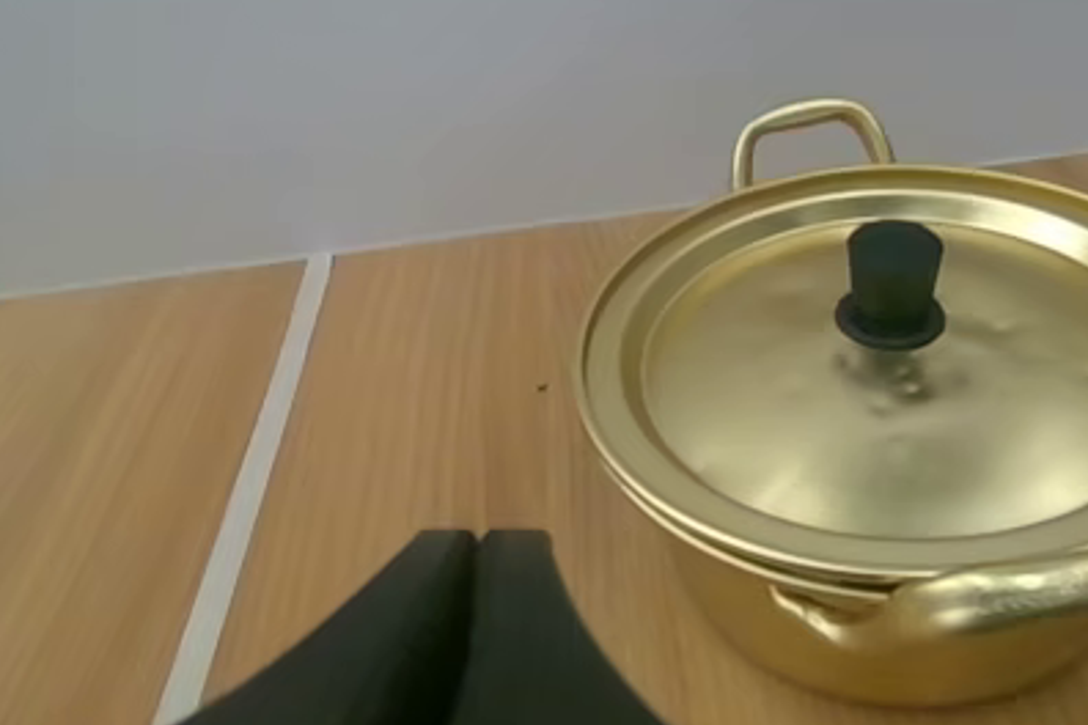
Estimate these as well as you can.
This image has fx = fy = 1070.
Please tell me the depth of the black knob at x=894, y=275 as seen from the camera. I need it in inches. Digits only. 10.2
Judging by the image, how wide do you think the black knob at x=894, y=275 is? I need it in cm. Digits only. 2.1
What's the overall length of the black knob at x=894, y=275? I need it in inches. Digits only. 1.3
